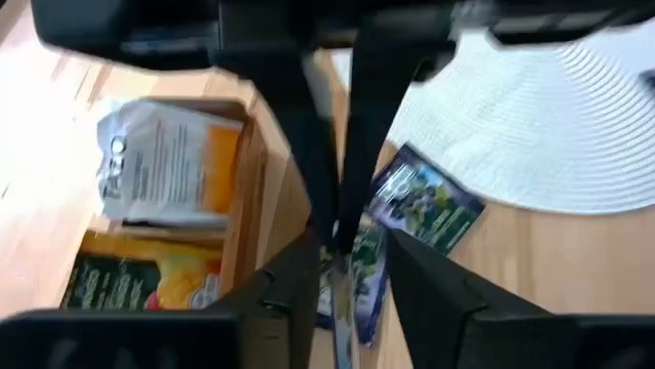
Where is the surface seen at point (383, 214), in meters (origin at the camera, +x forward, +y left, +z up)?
(0.244, -0.039, -0.020)

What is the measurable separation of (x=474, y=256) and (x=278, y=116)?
0.185m

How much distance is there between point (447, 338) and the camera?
66 mm

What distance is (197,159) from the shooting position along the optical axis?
0.657 ft

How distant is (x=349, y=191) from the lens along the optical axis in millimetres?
117

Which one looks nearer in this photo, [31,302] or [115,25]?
[115,25]

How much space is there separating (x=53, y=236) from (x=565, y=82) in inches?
16.98

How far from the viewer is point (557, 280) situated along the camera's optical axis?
226 mm

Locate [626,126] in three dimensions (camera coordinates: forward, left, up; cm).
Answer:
(26.7, -24.2, 5.0)

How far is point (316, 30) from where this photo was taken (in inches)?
4.48

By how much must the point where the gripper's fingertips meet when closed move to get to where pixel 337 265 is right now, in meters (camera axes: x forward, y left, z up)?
(0.016, 0.007, -0.011)

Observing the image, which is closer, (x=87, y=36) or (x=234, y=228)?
(x=87, y=36)

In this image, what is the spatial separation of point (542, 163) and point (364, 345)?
7.62 inches

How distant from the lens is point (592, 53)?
0.972 ft

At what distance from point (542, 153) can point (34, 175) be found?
0.406 m

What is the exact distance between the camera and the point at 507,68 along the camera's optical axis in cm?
29.3

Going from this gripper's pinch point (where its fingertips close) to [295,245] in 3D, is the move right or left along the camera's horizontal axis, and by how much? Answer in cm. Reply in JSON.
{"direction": "left", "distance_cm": 1.9}

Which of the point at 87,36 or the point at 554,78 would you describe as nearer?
the point at 87,36

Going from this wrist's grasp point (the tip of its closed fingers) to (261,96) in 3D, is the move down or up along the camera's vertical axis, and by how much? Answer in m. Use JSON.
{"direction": "up", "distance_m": 0.049}

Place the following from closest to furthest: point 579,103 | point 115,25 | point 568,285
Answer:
point 115,25 < point 568,285 < point 579,103

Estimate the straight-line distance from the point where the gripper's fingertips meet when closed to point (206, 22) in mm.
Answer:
96

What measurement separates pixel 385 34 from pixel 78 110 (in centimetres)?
30.7

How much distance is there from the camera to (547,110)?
10.85 inches

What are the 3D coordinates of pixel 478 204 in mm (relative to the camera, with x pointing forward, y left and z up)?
(246, -111, -13)

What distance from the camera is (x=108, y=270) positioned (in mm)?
183

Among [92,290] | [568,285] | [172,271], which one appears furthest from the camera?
[568,285]

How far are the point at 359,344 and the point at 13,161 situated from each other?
30.8cm
